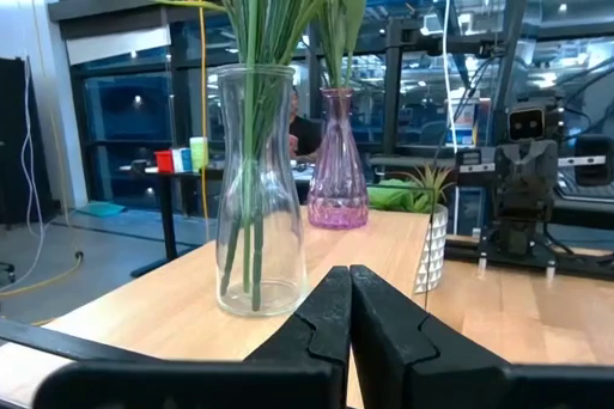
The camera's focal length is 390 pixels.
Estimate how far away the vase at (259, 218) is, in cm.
22.6
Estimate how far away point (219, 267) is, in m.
0.243
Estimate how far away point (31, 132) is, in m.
3.746
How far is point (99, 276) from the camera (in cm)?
282.6
